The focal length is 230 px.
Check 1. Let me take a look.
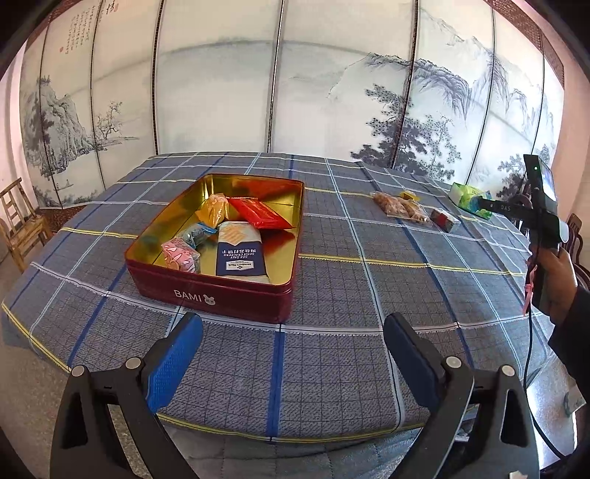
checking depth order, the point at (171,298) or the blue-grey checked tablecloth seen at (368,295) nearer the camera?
The point at (171,298).
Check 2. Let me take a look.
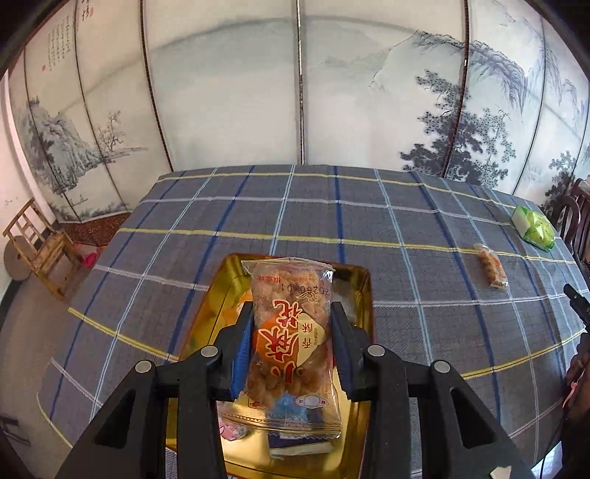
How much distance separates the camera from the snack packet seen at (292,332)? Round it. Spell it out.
Ten centimetres.
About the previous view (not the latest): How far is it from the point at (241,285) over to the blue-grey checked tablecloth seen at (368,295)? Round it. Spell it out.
Fifteen centimetres.
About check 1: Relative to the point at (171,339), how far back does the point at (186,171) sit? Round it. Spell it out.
Forty-three centimetres.
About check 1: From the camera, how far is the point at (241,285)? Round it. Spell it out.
Eighteen centimetres.
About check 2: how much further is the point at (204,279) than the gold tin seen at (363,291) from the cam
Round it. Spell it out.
Six centimetres.
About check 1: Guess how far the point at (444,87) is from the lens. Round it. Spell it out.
Fifty-nine centimetres.
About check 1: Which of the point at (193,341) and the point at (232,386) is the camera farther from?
The point at (232,386).
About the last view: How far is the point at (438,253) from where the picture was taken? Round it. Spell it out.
Thirty-three centimetres.
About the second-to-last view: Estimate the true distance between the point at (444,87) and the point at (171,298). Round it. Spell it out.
One hundred ten centimetres.
